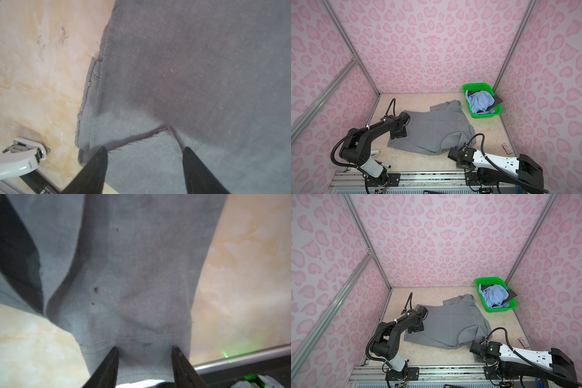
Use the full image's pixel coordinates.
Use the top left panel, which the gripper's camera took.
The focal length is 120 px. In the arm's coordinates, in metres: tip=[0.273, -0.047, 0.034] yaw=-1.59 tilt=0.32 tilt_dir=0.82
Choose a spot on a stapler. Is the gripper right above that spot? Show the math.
Stapler: pixel (9, 162)
Where the gripper would land: (148, 136)
Error right in the image ≈ -0.165 m
Error up in the image ≈ -0.047 m
Image right, in the arm's axes = (cos(yaw), sin(yaw)) = (cos(-1.59), sin(-1.59)) = (-0.019, -1.000)
Image up, in the arm's axes = (-sin(yaw), cos(yaw)) = (1.000, -0.019)
Move = error right × image right + error up × image up = -0.165 × (-0.019, -1.000) + (-0.047) × (1.000, -0.019) = (-0.044, 0.166) m
New position = tip + move = (0.273, -0.047) + (-0.044, 0.166) = (0.229, 0.119) m
Length of the move = √((-0.044)² + 0.166²) = 0.172 m
Lined up (within 0.02 m)? 0.172 ≥ 0.02, so no
